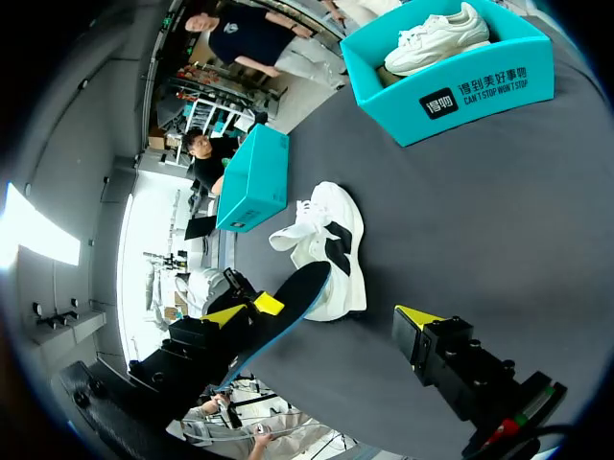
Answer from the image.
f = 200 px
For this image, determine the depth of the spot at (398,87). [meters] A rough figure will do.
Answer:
approx. 0.21 meters
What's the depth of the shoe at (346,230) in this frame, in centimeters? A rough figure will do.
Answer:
approx. 38 centimeters
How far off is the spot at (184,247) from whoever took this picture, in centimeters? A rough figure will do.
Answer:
approx. 347 centimeters
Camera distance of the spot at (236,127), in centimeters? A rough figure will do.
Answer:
approx. 326 centimeters
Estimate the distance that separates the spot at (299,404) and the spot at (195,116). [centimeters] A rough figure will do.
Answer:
approx. 398 centimeters
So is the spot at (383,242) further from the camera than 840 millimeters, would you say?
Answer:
no
